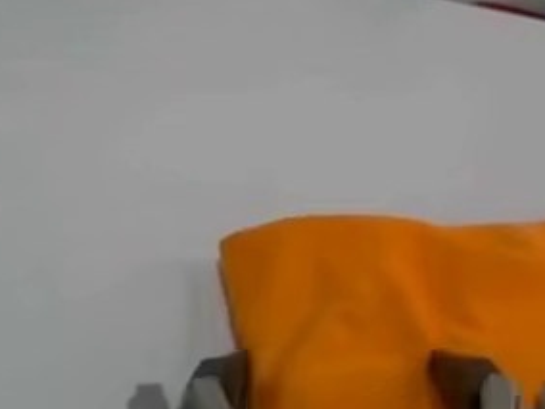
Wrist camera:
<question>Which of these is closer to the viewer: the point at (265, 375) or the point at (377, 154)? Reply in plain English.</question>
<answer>The point at (265, 375), I think.</answer>
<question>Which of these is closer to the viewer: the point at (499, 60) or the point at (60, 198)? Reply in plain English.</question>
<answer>The point at (60, 198), I think.</answer>
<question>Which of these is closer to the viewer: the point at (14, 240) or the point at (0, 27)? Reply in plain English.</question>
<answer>The point at (14, 240), I think.</answer>
